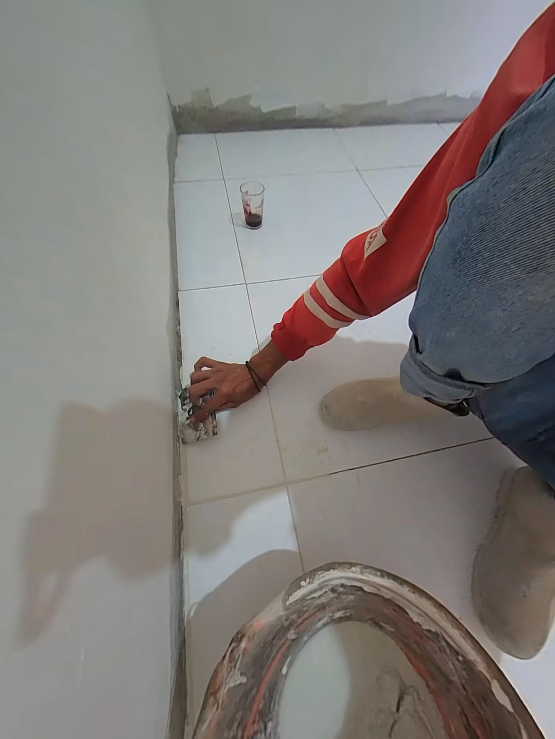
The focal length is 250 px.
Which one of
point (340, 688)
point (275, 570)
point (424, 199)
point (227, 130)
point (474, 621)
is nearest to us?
point (424, 199)

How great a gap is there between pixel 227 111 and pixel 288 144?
0.263 m

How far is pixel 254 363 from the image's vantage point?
1.700 feet

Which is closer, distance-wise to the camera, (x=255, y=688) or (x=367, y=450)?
(x=255, y=688)

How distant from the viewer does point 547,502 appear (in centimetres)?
35.8

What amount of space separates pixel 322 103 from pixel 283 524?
4.796ft

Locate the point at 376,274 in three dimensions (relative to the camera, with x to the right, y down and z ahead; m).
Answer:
(0.131, -0.125, 0.334)

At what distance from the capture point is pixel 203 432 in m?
0.479

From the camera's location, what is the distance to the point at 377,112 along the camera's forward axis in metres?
1.107

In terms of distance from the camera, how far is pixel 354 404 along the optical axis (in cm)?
47.8

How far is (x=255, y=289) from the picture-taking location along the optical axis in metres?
0.689

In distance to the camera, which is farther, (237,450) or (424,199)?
(237,450)

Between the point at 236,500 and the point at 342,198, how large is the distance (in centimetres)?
124.8

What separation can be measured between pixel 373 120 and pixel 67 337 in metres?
1.448

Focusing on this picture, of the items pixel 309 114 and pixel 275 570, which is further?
pixel 309 114

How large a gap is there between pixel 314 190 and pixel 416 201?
0.938 m

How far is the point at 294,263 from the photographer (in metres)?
1.303

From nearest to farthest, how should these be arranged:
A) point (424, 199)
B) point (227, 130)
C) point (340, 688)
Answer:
point (424, 199), point (340, 688), point (227, 130)

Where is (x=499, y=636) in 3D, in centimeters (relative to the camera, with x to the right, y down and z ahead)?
(31.1, 37.4, 35.6)

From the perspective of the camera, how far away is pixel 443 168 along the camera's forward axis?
25.6 cm

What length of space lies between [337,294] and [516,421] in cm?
29.6

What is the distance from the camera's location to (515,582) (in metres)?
0.375

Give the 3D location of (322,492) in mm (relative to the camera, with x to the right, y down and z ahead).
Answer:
(81, 224, 464)
